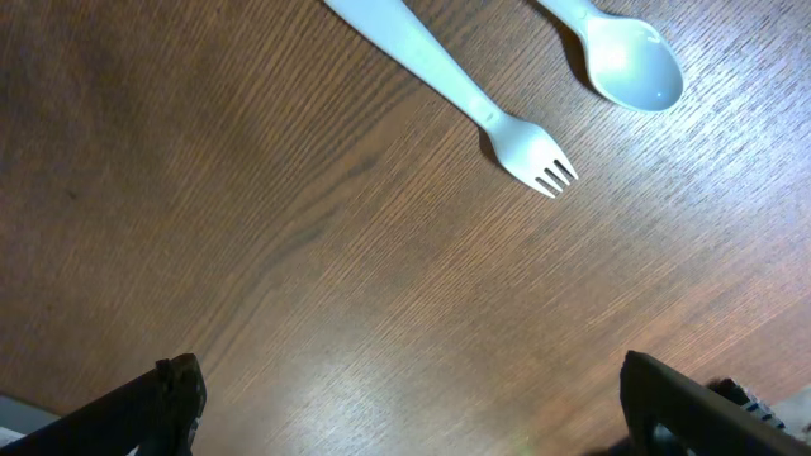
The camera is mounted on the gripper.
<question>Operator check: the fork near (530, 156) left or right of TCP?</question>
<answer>right</answer>
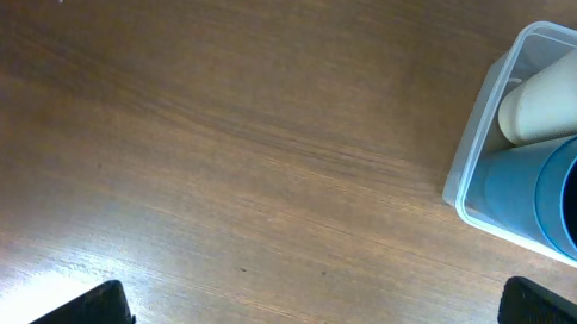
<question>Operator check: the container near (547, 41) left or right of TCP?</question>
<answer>right</answer>
